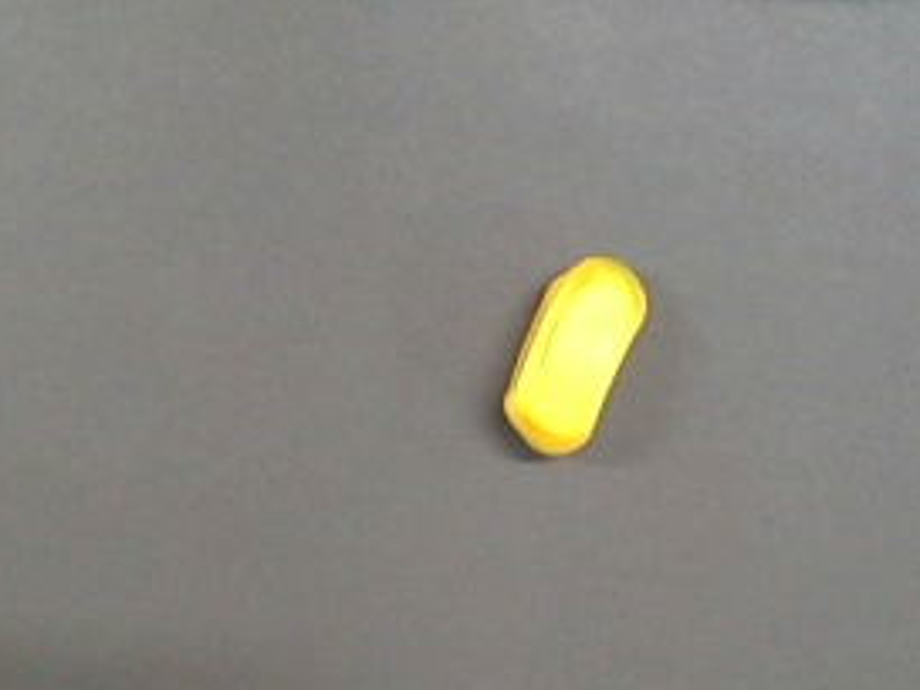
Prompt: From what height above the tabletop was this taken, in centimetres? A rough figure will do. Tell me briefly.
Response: The camera is 57 cm above the tabletop.

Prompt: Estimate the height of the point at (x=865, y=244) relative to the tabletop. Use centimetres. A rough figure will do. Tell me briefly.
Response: The point at (x=865, y=244) is 0 cm above the tabletop.

